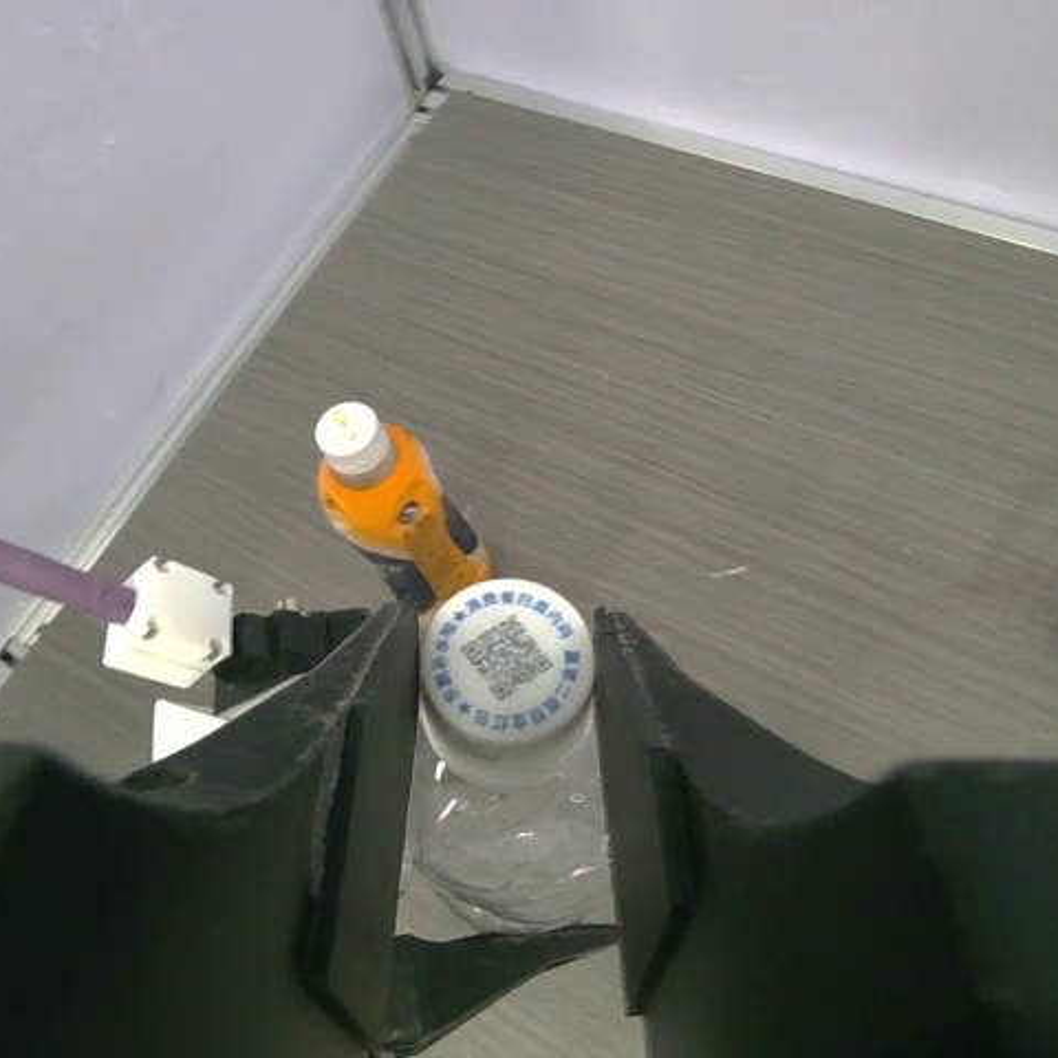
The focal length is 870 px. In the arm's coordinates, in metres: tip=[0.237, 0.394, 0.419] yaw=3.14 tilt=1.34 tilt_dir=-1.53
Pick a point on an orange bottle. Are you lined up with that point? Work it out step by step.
Orange bottle: pixel (384, 501)
Spot straight below the gripper: (507, 632)
Gap right in the image ≈ -0.106 m
Gap up in the image ≈ 0.147 m
Image right, in the arm's axes = (cos(yaw), sin(yaw)) = (cos(3.14), sin(3.14)) = (-1.000, 0.002)
Image up, in the arm's axes = (-sin(yaw), cos(yaw)) = (-0.002, -1.000)
Move = gap right × image right + gap up × image up = -0.106 × (-1.000, 0.002) + 0.147 × (-0.002, -1.000) = (0.106, -0.147) m
Target = tip + move = (0.237, 0.394) + (0.106, -0.147) = (0.343, 0.247) m
Distance to move = √(0.106² + (-0.147)²) = 0.181 m
Lined up (within 0.02 m)? 0.181 ≥ 0.02, so no
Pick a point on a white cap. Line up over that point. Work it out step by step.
White cap: pixel (508, 649)
Spot straight below the gripper: (507, 632)
Gap right in the image ≈ 0.002 m
Gap up in the image ≈ -0.007 m
Image right, in the arm's axes = (cos(yaw), sin(yaw)) = (cos(3.14), sin(3.14)) = (-1.000, 0.002)
Image up, in the arm's axes = (-sin(yaw), cos(yaw)) = (-0.002, -1.000)
Move = gap right × image right + gap up × image up = 0.002 × (-1.000, 0.002) + (-0.007) × (-0.002, -1.000) = (-0.002, 0.007) m
Target = tip + move = (0.237, 0.394) + (-0.002, 0.007) = (0.235, 0.401) m
Distance to move = √((-0.002)² + 0.007²) = 0.007 m
Lined up to begin with (within 0.02 m)? 0.007 < 0.02, so yes
